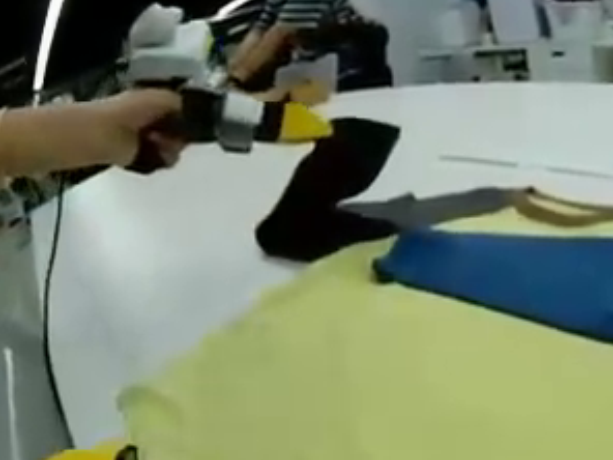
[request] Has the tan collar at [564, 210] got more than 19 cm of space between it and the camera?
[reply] Yes.
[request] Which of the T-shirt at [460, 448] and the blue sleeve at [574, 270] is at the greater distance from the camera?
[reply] blue sleeve
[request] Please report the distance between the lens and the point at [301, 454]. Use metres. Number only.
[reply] 0.227
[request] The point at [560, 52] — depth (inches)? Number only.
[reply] 76.6
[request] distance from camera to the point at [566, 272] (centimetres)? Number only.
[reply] 28.2
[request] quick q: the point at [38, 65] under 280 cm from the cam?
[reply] No.
